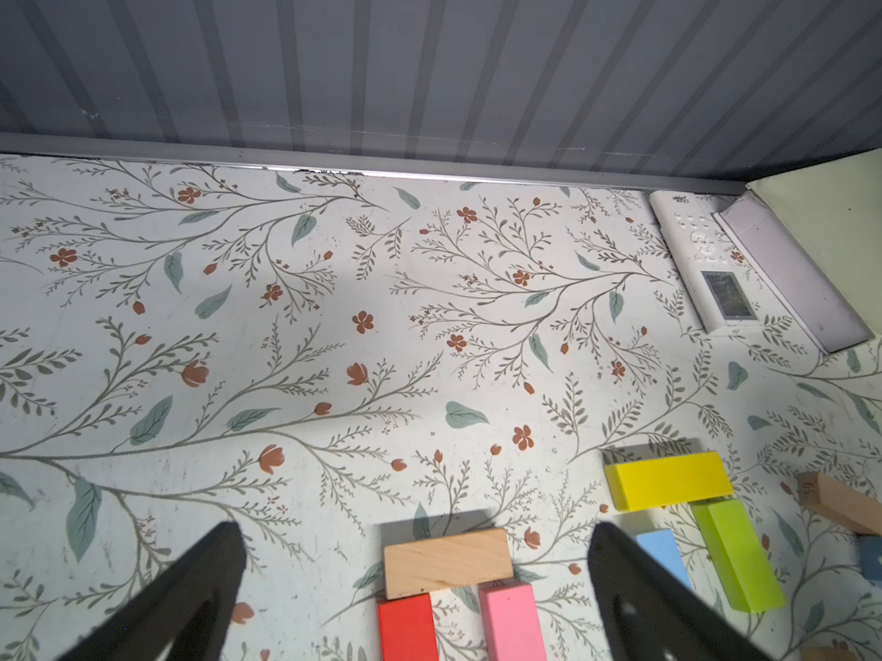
- After rotating this photo by 360 degrees, is the white remote to the left or right of the plain tan block seen at column 456, row 561?
- right
- Flicking between left and right images of a stereo camera here, which would appear to jump more: the light blue block seen at column 666, row 549 or the white remote?
- the light blue block
- If the photo were mistakenly rotated 180 degrees and then flipped top-to-bottom, which side of centre would the light blue block seen at column 666, row 549 be on, right or left?
- left
- With pixel x increasing to the right, is the image centre's x minus the white remote's x-coordinate negative or positive?
- negative
- If a depth cutoff kept only the closer of the light blue block seen at column 666, row 549 and the white remote, would the light blue block seen at column 666, row 549 be kept?
- yes
- If the light blue block seen at column 666, row 549 stays put and the plain tan block seen at column 456, row 561 is nudged sideways toward it, is the plain tan block seen at column 456, row 561 nudged right or left?
- right
